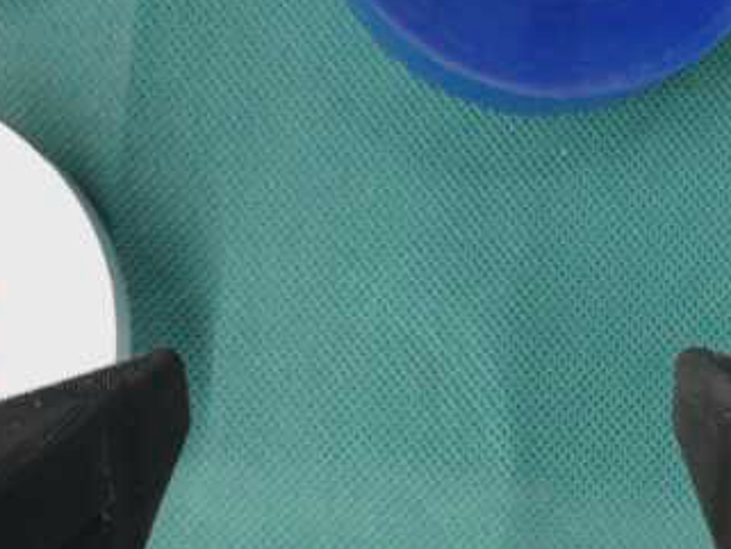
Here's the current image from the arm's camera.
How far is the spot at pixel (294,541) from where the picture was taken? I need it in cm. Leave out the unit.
23.5
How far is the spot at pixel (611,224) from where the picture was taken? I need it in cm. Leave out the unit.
24.0
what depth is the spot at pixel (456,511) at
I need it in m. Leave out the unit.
0.237
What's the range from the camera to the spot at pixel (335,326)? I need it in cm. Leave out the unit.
23.8
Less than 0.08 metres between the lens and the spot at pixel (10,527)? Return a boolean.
False
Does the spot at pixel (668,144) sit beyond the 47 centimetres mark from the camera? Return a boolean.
False
